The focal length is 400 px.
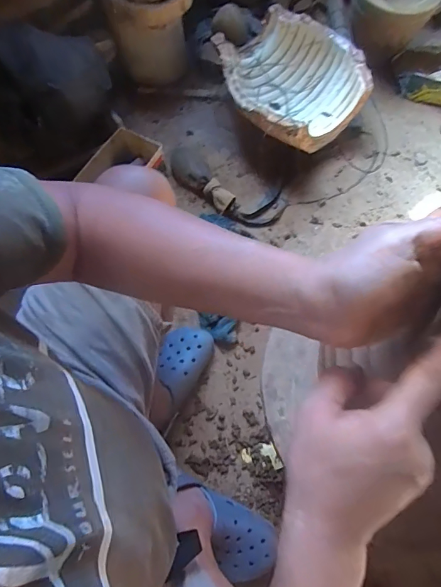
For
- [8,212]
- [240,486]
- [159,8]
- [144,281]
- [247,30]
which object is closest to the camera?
[8,212]

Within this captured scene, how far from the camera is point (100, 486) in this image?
0.310 metres

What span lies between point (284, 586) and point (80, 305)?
15.17 inches

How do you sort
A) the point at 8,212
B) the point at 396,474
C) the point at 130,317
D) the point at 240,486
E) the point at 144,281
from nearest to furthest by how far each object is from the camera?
the point at 396,474, the point at 8,212, the point at 144,281, the point at 130,317, the point at 240,486

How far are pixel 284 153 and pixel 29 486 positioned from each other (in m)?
0.899

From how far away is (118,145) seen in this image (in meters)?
0.929

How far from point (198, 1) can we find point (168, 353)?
943 millimetres

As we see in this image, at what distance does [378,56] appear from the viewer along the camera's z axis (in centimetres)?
101.2

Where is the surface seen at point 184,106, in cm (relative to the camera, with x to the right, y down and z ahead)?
(-9.5, -50.1, 106.1)

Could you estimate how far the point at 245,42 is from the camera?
1.028 m

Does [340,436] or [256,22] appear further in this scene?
[256,22]

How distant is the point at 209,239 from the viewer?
31.7 cm

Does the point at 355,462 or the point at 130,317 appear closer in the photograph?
the point at 355,462

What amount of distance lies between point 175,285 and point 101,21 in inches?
39.19

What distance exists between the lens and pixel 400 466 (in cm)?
24.9

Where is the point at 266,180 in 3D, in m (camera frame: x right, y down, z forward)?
(0.114, -0.281, 0.985)

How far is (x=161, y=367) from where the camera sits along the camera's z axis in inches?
30.96

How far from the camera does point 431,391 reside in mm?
252

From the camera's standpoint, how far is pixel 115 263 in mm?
326

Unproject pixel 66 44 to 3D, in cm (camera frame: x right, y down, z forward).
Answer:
(-32.9, -53.5, 85.9)

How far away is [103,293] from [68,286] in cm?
4.6

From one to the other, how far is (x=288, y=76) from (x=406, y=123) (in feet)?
1.106

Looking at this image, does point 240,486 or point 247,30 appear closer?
point 240,486
